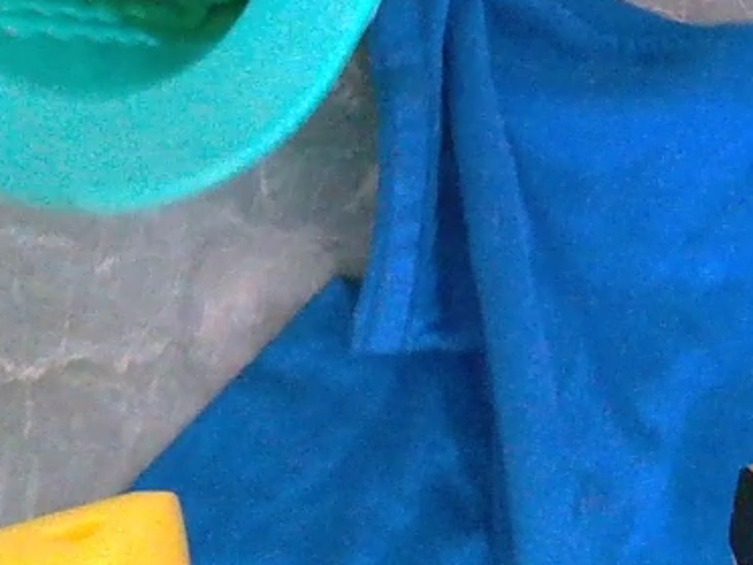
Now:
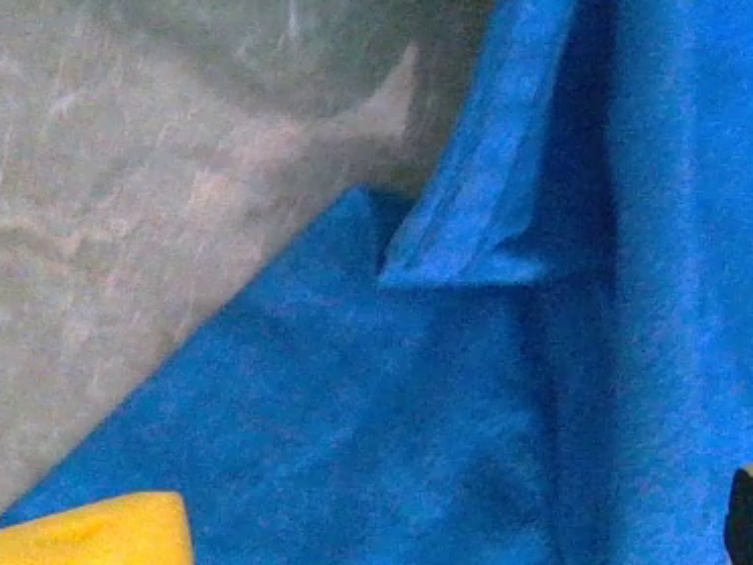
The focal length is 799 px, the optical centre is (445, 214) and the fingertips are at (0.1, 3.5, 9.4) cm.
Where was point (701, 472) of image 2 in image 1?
[563, 486]
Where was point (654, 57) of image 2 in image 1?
[488, 207]
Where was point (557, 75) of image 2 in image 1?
[437, 218]
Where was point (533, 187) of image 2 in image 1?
[436, 291]
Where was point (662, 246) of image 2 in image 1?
[516, 327]
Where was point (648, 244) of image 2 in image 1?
[505, 326]
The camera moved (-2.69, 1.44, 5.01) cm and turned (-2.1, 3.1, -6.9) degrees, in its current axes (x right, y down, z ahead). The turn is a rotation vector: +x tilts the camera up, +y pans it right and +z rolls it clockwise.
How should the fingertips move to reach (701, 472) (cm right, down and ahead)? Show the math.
In image 1: (563, 486)
Lens distortion: small
Without the rotation = (563, 486) rotated by (2.1, -3.1, 6.9) degrees = (487, 462)
Shift in x = 487 - 701 = -214 px
Pixels from centre = 487 - 445 = 42 px
Depth = (focal length * move right - pixels from centre * move ahead) / shift = (799 * (-2.69) - 42 * 5.01) / (-214) = (-2149.31 - 210.42) / (-214) = -2359.73 / (-214) = 11.0 cm
Right of the camera = (x - centre x) * depth / focal length = (701 - 445) * 11.0 / 799 = 3.5 cm
Down from the camera = (y - centre y) * depth / focal length = (472 - 214) * 11.0 / 799 = 3.6 cm
From the fingertips = (right, down, depth) - fingertips = (3.5, 3.6, 11.0) - (0.1, 3.5, 9.4) = (3.4, 0.1, 1.6) cm
Is that point where the fingertips would close? maybe
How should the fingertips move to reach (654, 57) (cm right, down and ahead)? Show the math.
In image 1: (488, 207)
Lens distortion: small
Without the rotation = (488, 207) rotated by (2.1, -3.1, 6.9) degrees = (447, 180)
Shift in x = 447 - 654 = -207 px
Pixels from centre = 447 - 445 = 2 px
Depth = (focal length * move right - pixels from centre * move ahead) / shift = (799 * (-2.69) - 2 * 5.01) / (-207) = (-2149.31 - 10.02) / (-207) = -2159.33 / (-207) = 10.4 cm
Right of the camera = (x - centre x) * depth / focal length = (654 - 445) * 10.4 / 799 = 2.7 cm
Down from the camera = (y - centre y) * depth / focal length = (57 - 214) * 10.4 / 799 = -2.0 cm
From the fingertips = (right, down, depth) - fingertips = (2.7, -2.0, 10.4) - (0.1, 3.5, 9.4) = (2.6, -5.5, 1.0) cm
Is that point where the fingertips would close? no
